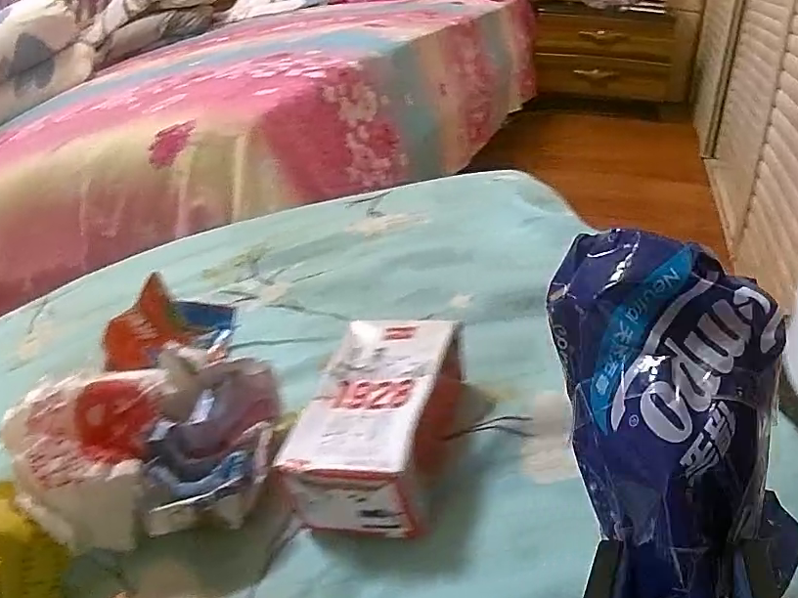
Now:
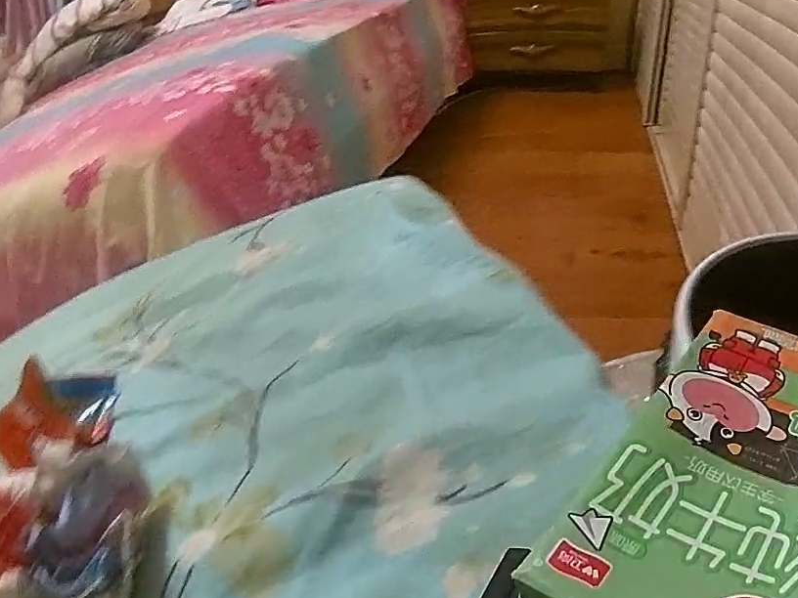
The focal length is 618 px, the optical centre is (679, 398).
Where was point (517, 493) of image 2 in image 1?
hidden
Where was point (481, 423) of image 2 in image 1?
hidden
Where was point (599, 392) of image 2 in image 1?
hidden
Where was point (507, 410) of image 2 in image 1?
hidden
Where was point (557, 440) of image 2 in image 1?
hidden
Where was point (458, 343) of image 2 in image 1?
hidden
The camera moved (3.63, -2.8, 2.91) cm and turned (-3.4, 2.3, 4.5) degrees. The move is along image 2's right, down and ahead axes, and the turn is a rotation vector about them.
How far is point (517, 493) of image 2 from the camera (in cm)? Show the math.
Same point in image 1: hidden, so can't triangulate
Depth by eye ~ 19.0 cm
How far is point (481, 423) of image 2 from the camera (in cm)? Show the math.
Same point in image 1: hidden, so can't triangulate
Depth by eye ~ 20.9 cm
